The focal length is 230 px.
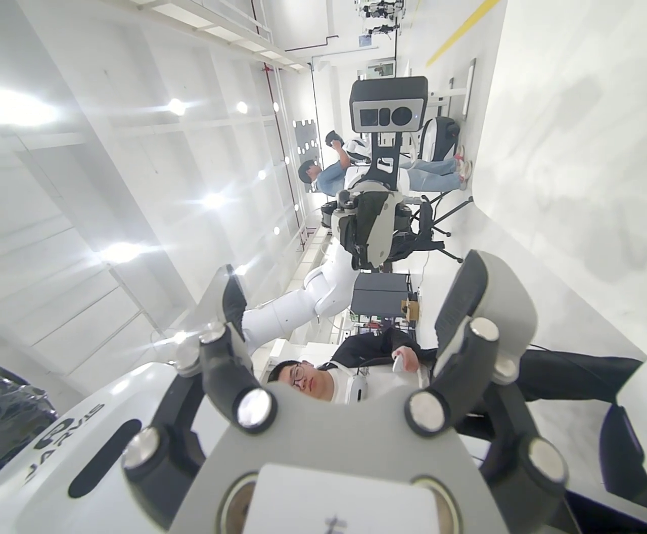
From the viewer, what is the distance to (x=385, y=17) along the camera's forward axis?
5.010 metres

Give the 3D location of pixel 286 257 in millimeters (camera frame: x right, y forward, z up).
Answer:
(-1506, 6015, -192)

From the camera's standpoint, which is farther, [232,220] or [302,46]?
[302,46]

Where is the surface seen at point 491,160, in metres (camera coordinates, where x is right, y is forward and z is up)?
(0.227, 0.345, 0.138)

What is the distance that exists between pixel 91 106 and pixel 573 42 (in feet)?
15.377

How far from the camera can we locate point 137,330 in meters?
3.508

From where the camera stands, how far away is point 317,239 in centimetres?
688.7

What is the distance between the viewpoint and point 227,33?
4.326 metres

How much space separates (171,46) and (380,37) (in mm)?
4233

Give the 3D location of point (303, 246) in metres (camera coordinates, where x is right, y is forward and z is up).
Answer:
(-1.192, 6.858, 0.119)

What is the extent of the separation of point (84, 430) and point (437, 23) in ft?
15.269

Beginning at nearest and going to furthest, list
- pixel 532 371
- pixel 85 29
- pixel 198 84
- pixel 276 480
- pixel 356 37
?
pixel 276 480, pixel 532 371, pixel 85 29, pixel 198 84, pixel 356 37

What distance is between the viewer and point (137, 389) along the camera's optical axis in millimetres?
321

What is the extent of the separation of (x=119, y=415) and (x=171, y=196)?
171.82 inches

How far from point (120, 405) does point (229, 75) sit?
6.018 metres

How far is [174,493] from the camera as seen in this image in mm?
51

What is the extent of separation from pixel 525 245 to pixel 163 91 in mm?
5199

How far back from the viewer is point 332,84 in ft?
18.545

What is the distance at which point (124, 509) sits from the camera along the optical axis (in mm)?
224

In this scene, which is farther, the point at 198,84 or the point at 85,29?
the point at 198,84

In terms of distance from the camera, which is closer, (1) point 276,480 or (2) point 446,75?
(1) point 276,480

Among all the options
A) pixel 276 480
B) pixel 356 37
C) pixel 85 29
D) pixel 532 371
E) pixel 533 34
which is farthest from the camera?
pixel 356 37

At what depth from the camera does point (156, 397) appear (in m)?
0.316
